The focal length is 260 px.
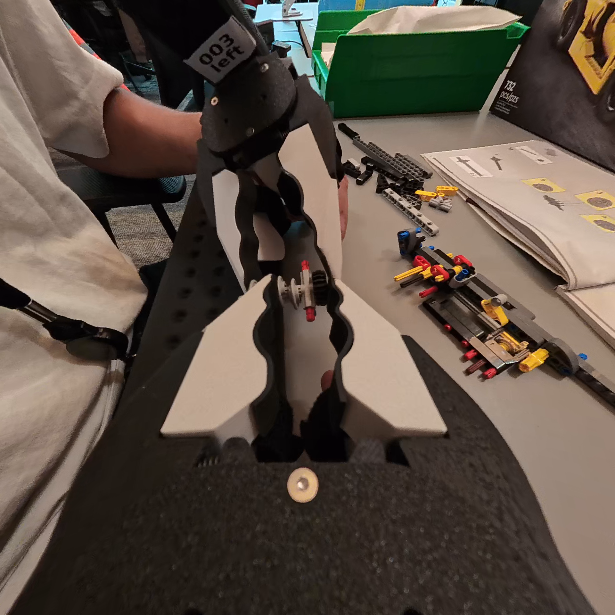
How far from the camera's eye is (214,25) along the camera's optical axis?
0.138 meters

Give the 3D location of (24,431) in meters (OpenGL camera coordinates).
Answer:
(-0.146, -0.064, -0.133)

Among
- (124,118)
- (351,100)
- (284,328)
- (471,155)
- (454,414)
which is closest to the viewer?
(454,414)

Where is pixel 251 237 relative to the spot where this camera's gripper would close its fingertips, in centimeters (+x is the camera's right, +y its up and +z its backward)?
(-3.6, 3.2, -2.1)

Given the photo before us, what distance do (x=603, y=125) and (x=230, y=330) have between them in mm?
526

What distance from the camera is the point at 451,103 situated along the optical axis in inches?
17.46

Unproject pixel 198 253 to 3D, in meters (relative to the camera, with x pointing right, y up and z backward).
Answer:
(-0.095, 0.047, -0.225)

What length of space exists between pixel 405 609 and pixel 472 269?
0.674 feet

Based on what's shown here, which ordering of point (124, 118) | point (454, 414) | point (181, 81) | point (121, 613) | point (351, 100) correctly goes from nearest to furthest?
1. point (121, 613)
2. point (454, 414)
3. point (124, 118)
4. point (351, 100)
5. point (181, 81)

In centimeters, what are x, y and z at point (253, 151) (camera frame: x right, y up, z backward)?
(-3.8, 10.8, -17.8)

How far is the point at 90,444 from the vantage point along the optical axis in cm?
17.1

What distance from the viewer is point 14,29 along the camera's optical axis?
7.94 inches

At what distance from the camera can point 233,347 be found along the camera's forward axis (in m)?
0.088

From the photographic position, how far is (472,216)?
0.286 m

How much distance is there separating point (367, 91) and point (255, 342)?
495mm

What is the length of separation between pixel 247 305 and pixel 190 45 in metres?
0.156

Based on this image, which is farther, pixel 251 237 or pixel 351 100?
pixel 351 100

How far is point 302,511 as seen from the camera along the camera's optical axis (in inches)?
1.82

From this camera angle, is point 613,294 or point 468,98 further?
point 468,98

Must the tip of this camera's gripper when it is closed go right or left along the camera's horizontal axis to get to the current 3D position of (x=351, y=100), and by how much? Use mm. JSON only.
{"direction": "right", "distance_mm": 73}

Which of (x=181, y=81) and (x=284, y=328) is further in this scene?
(x=181, y=81)

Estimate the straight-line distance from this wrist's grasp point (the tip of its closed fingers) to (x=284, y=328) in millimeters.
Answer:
63

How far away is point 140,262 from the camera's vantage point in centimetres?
121.2

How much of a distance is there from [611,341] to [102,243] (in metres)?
0.418

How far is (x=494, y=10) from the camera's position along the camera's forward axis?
36.6 centimetres

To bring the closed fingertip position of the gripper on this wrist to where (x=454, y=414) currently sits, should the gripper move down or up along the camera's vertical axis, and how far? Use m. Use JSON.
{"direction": "down", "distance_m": 0.043}

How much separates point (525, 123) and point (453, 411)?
55.7 cm
